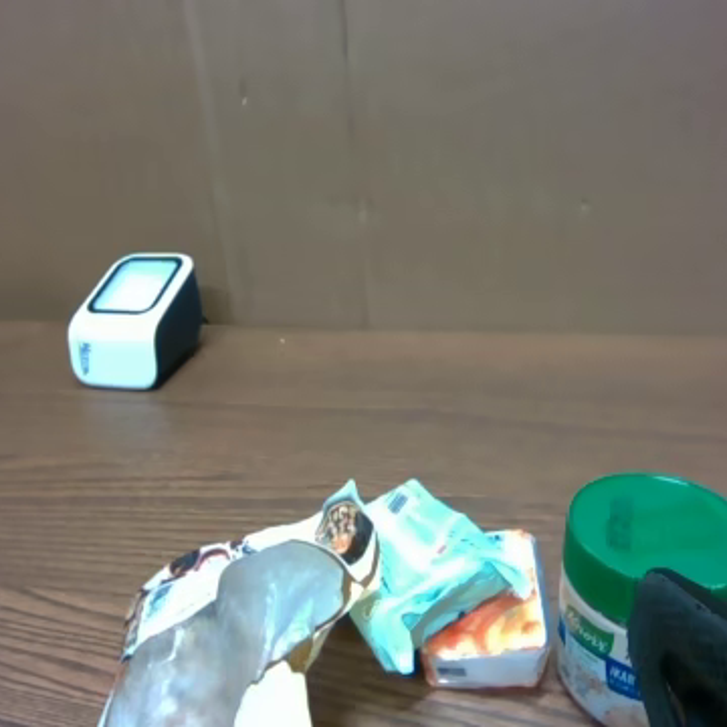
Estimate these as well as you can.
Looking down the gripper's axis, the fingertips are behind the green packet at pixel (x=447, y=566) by 146 mm.
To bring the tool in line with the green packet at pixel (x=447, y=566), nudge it right.
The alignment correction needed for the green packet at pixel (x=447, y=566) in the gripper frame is 54 mm to the right and 125 mm down.
